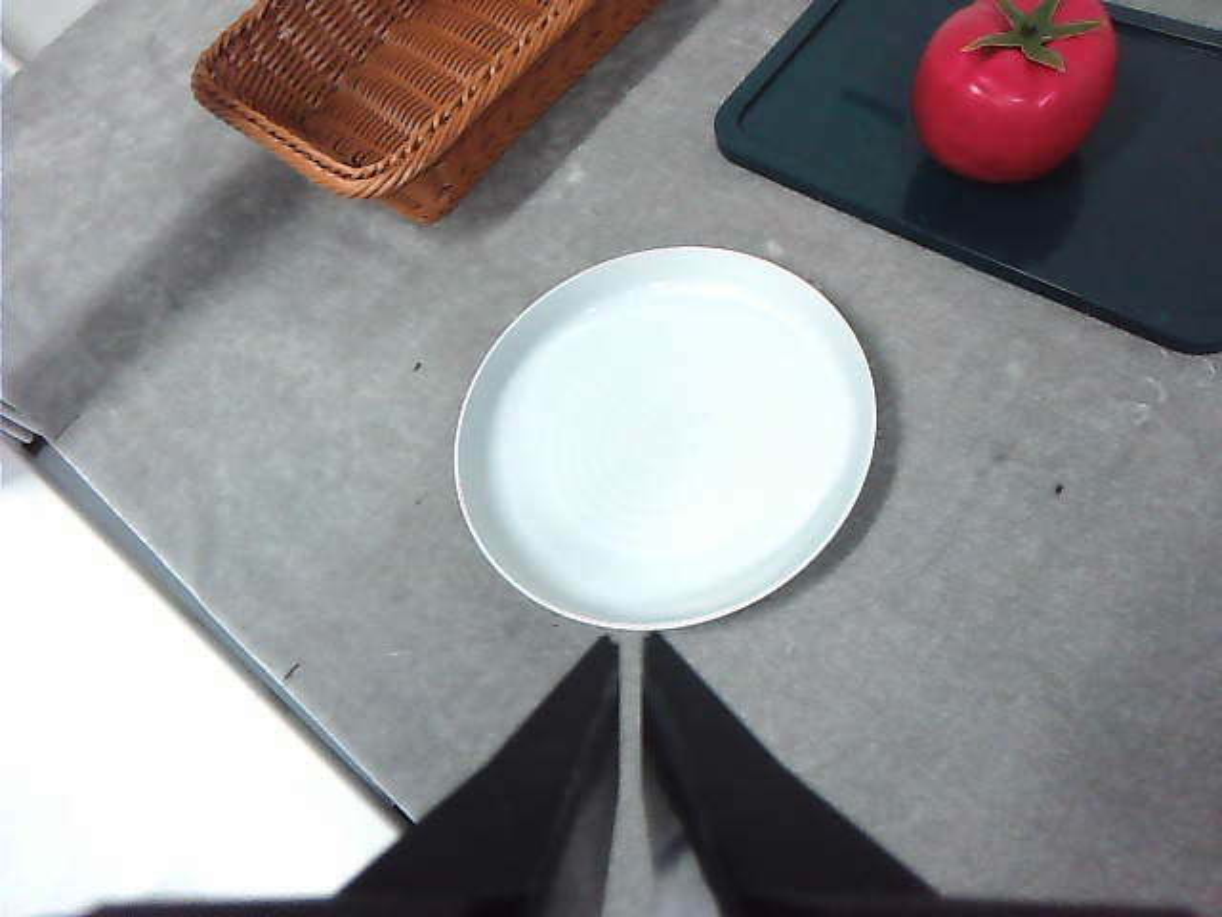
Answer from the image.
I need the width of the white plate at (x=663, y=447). That'd be about 0.184 metres.
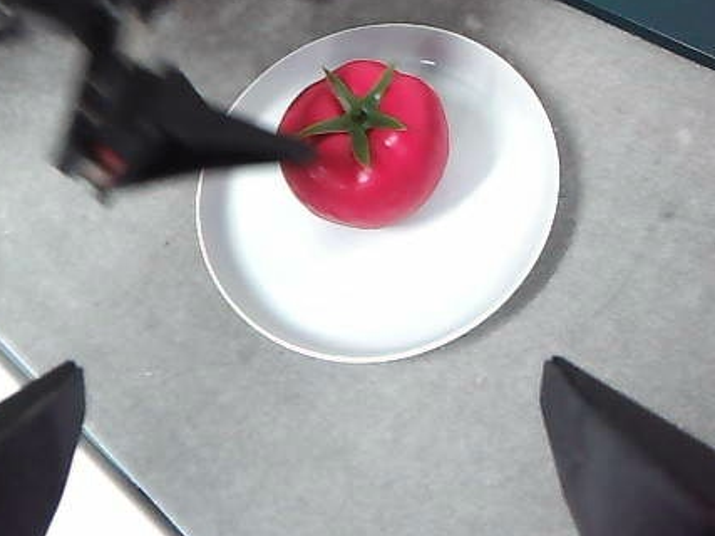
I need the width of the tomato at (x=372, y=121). That'd be about 0.078 metres.
